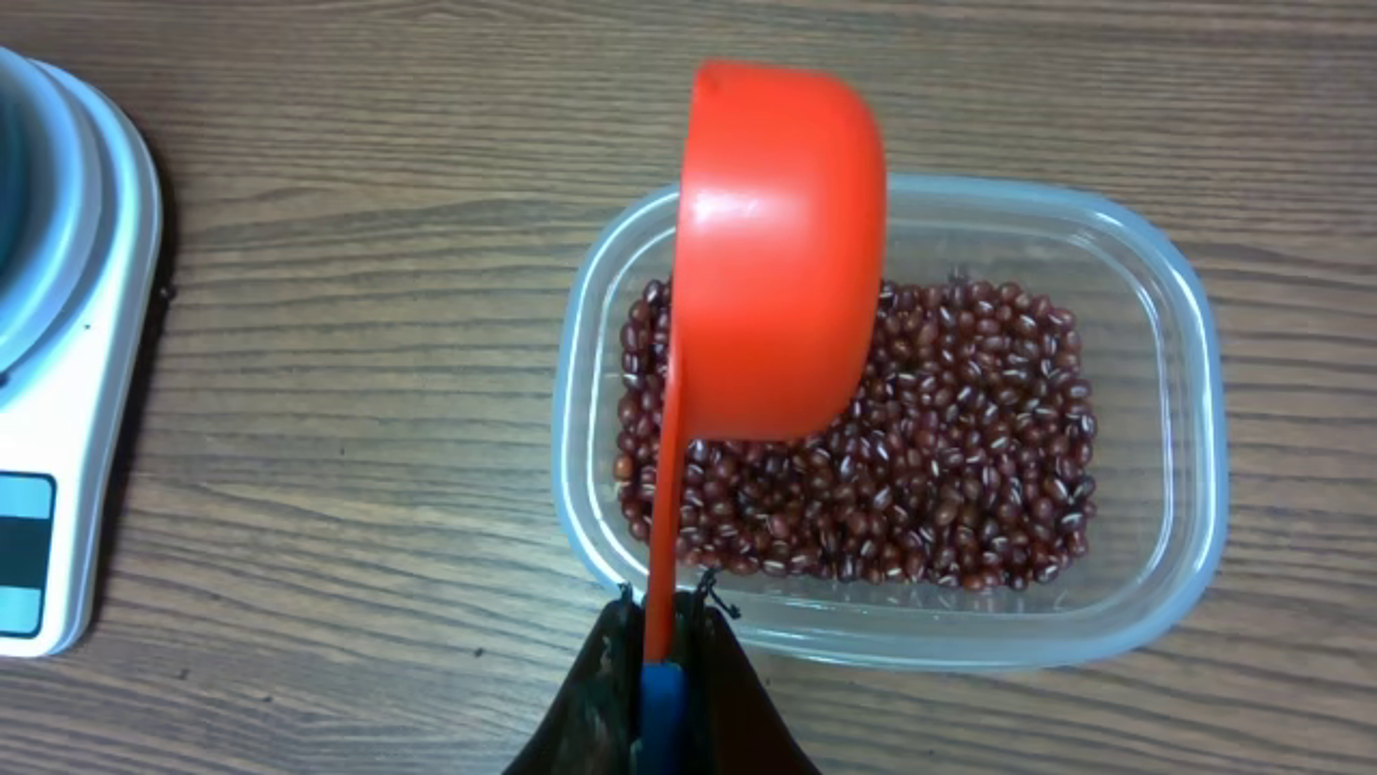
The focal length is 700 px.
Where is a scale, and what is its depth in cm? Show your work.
Pixel: (78, 248)
Edge pixels: (80, 82), (80, 633)
Apparent size = 633 - 82 = 551 px
Physical size ≈ 20.4 cm
Depth = focal length * physical size / apparent size = 700 * 20.4 / 551 = 25.9 cm
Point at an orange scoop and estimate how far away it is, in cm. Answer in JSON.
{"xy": [782, 186], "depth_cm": 9.1}
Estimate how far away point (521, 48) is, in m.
0.280
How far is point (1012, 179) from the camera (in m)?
0.251
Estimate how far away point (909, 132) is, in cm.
25.9
